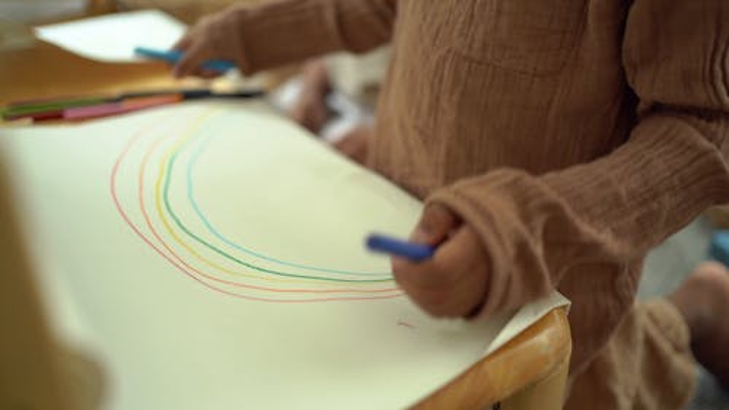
[request] Now find how far the white paper seen at (115, 35) is from the blue marker seen at (178, 56). Give it in m. Just the number.
[reply] 0.18
[request] What is the length of the blue marker seen at (178, 56) at its widest or tallest, whichever is longer, in m? Just the number.
[reply] 0.13
[request] camera to the blue marker seen at (178, 56) distance pls
Give it in m. Just the number.
[reply] 1.34
